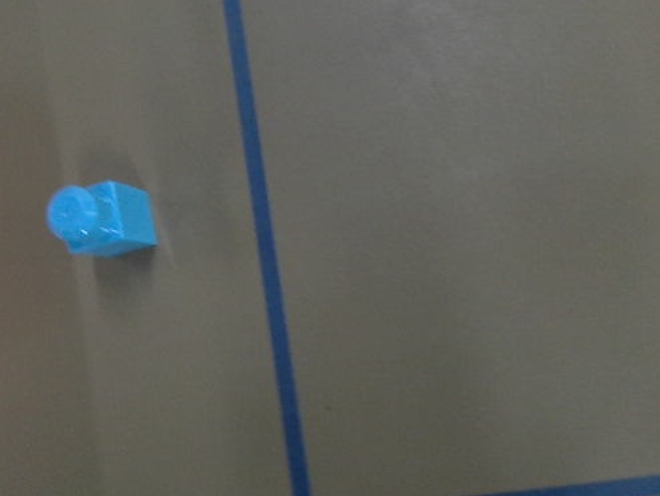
> Please tell me the depth of the surface at column 561, row 190 as seen from the camera.
Approximately 308 millimetres.
> Checking: how far is the surface at column 368, row 215 from the surface at column 565, row 215?
Approximately 98 millimetres.
> What's the distance to the surface at column 565, row 215 from the camera position?
Approximately 307 millimetres.
> Give me the depth of the surface at column 181, row 159.
Approximately 347 millimetres.
> Where along the depth axis is the surface at column 227, row 353, counting from the camera?
Approximately 335 millimetres.
